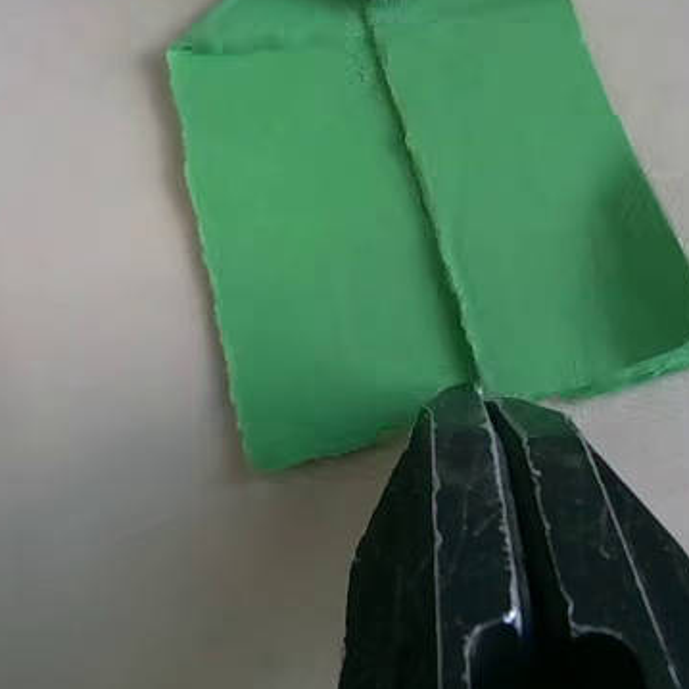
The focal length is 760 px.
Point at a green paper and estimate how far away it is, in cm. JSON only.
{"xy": [430, 215], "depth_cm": 11.6}
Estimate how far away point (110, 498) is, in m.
0.099
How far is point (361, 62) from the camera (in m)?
0.129
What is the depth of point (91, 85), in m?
0.125
